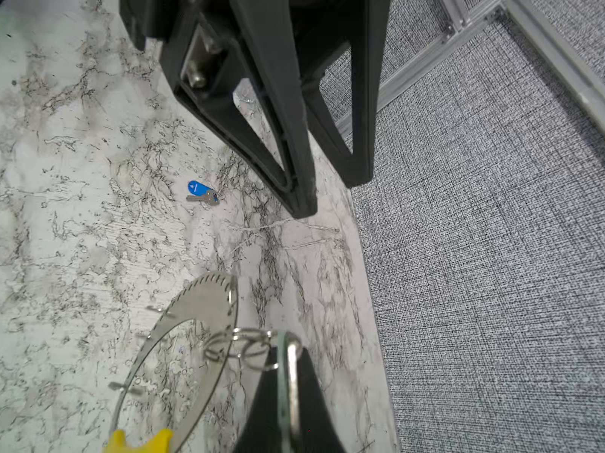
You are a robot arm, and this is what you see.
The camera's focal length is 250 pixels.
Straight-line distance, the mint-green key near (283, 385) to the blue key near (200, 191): 36.2cm.
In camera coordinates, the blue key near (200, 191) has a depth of 38.7cm.
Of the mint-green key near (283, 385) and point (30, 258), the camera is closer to the mint-green key near (283, 385).
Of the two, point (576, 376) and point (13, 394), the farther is point (576, 376).
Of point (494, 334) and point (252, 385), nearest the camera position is point (252, 385).
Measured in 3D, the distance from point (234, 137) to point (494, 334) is 57.4cm.
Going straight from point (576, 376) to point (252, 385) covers 47.9cm.
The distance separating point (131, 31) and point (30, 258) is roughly 25.2cm.
